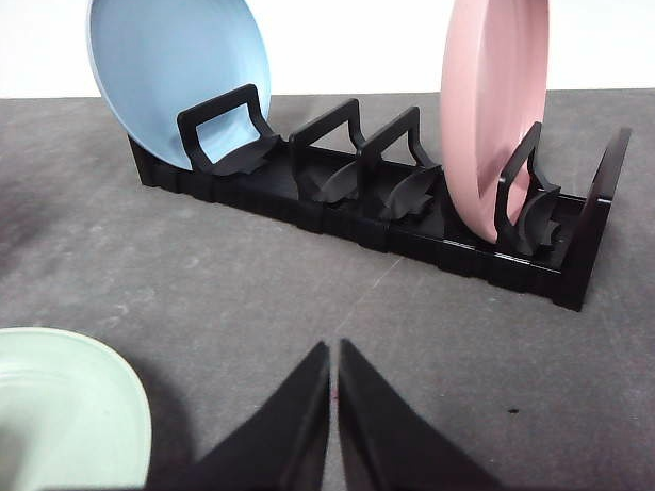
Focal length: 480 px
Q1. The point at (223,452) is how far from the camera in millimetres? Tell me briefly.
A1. From where the picture was taken, the point at (223,452) is about 76 mm away.

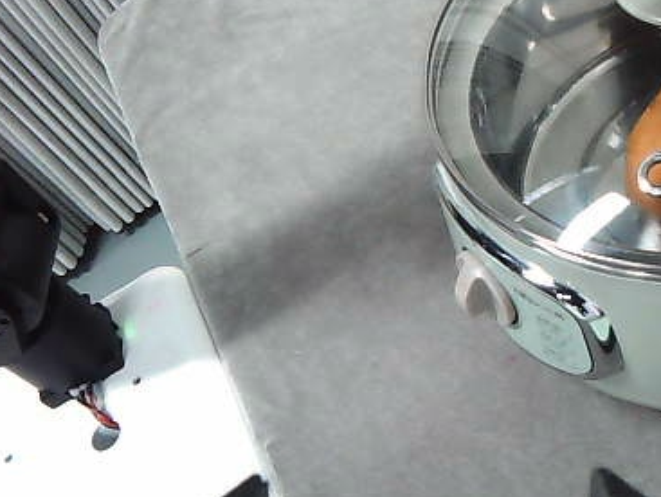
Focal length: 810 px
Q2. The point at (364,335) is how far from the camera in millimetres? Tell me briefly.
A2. From where the picture was taken, the point at (364,335) is about 474 mm away.

